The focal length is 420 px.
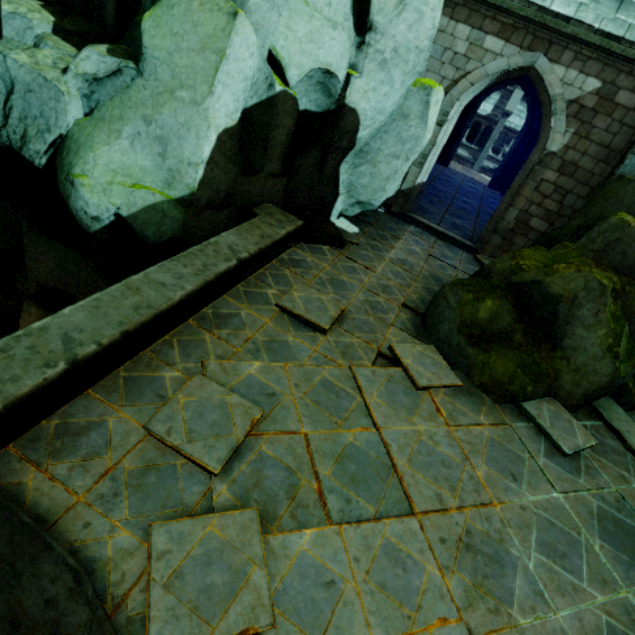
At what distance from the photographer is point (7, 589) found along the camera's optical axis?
10.9 ft

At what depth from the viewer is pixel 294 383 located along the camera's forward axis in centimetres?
617

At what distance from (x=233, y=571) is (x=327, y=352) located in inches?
145

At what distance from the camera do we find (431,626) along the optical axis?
421 cm

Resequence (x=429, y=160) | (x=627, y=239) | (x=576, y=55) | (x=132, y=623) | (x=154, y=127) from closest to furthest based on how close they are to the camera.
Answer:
(x=132, y=623) < (x=154, y=127) < (x=627, y=239) < (x=576, y=55) < (x=429, y=160)

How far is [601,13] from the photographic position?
9755 mm

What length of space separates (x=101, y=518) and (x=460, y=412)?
519 cm

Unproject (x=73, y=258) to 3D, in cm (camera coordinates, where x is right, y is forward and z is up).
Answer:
(-646, 1107, 160)

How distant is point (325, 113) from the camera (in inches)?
361

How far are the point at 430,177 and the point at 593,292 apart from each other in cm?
1330

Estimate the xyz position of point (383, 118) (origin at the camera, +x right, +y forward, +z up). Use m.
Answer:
(1.56, 9.65, 4.72)

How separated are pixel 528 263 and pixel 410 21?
18.4ft

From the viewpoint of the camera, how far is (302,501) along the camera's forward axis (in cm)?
482

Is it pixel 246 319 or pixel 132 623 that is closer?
pixel 132 623

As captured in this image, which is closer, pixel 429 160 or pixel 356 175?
pixel 356 175

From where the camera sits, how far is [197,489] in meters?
4.54

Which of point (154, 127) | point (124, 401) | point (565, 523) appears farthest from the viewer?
point (154, 127)

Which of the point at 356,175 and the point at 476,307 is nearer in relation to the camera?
the point at 476,307

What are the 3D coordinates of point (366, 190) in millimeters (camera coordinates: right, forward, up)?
(1299, 10919, 3390)

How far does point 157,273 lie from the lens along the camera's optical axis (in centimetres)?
591

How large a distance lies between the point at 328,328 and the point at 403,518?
131 inches

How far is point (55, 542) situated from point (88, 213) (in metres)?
6.04

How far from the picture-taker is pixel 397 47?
8.46 metres
